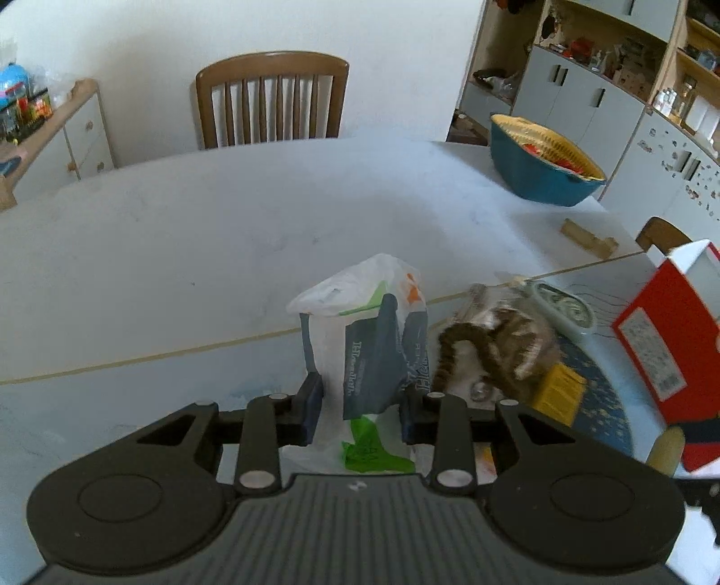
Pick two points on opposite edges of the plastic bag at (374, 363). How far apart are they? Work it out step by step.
Physical size: about 5.0 cm
Opposite edges: (305, 361), (427, 365)
Size in pixels = sqrt((427 - 305)^2 + (365 - 361)^2) = 122 px
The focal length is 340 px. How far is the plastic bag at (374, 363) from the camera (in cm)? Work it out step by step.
Distance = focal length * physical size / size in pixels = 340 * 5.0 / 122 = 13.9 cm
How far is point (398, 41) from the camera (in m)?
0.896
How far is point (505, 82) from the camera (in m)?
2.140
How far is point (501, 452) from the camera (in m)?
0.079
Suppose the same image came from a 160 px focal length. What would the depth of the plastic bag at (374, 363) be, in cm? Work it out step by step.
Distance = focal length * physical size / size in pixels = 160 * 5.0 / 122 = 6.6 cm
